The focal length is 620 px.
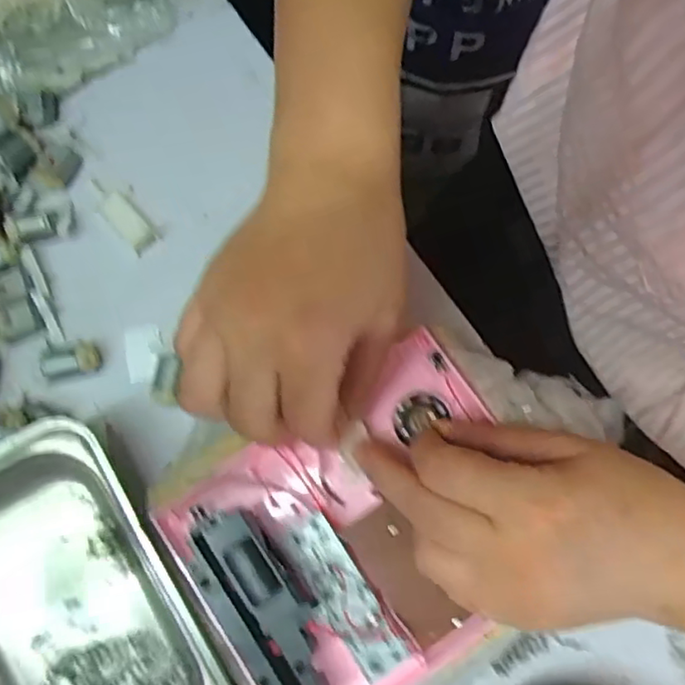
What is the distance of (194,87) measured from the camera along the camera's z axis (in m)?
0.391

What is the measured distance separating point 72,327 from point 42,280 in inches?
1.27

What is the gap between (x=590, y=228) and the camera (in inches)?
11.35

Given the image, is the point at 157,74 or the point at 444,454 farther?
the point at 157,74

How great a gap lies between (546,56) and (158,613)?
0.349 metres

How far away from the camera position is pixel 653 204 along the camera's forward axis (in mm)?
243

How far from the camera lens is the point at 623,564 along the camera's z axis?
0.779 feet

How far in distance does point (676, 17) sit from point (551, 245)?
0.568ft

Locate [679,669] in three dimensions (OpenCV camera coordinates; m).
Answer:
(0.173, 0.168, 0.317)

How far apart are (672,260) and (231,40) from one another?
29.3 cm

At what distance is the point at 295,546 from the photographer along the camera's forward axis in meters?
0.294

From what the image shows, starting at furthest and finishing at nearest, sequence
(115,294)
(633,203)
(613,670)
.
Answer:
(115,294)
(613,670)
(633,203)

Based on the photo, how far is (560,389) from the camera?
31.7 cm

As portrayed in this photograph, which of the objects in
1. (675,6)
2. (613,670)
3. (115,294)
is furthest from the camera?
(115,294)

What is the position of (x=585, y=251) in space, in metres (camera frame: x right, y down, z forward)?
(0.119, -0.045, 0.303)

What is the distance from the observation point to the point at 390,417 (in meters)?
0.318

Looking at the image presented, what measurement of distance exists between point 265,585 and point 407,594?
71mm

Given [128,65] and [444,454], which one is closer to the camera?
[444,454]

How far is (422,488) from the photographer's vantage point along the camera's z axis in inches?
10.17

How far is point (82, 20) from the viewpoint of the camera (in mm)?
383

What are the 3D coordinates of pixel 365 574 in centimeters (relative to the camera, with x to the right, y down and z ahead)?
(1.1, 11.1, 29.6)

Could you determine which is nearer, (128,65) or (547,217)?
(547,217)

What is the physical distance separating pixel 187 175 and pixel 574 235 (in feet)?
0.741
